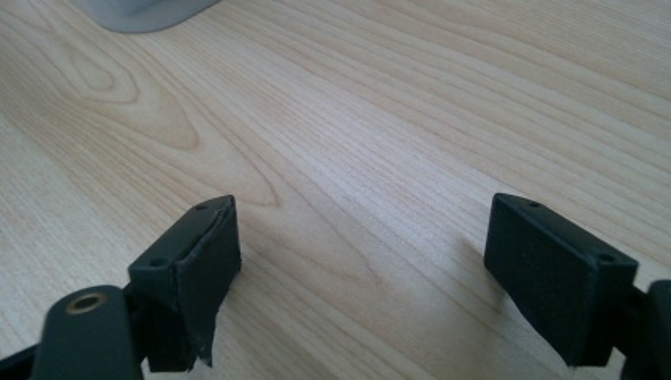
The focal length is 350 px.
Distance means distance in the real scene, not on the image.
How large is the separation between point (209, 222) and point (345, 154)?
2.40 inches

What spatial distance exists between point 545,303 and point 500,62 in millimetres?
112

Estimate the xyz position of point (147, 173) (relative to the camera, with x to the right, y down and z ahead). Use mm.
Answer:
(-65, -6, 118)

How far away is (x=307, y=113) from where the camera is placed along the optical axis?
13.2cm

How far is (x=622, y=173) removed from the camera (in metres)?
0.118

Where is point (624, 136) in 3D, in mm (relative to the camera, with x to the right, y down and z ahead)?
(107, -19, 126)

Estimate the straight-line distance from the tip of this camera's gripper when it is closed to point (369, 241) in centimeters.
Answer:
1.1

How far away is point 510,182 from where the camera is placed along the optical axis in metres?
0.117

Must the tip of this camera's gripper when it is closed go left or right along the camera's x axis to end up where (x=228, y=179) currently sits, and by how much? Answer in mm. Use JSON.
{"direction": "left", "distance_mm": 45}

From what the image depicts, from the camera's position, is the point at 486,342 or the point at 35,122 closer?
the point at 486,342

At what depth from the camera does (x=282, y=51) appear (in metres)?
0.150

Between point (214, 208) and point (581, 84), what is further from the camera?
point (581, 84)

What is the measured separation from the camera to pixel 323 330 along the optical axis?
9.3cm

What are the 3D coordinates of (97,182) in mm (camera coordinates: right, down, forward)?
(-81, -2, 117)

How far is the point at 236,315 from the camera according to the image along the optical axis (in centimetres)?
9.5

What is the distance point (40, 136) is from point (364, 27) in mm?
138

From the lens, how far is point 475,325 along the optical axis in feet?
0.309

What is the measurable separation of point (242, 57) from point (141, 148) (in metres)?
0.057

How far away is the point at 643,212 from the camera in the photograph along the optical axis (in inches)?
4.37

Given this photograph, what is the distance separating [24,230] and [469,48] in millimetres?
179

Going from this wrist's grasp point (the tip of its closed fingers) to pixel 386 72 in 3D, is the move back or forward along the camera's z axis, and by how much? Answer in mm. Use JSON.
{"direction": "forward", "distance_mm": 30}

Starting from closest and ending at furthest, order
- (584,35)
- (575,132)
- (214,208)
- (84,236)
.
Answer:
(214,208) < (84,236) < (575,132) < (584,35)

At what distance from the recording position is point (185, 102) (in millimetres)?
135

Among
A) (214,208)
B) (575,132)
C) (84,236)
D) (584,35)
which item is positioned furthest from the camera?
(584,35)

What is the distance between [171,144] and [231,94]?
0.102 ft

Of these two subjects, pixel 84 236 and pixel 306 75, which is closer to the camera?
pixel 84 236

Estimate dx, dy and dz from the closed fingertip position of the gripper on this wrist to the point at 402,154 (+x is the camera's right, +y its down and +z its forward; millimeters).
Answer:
(15, -19, 10)
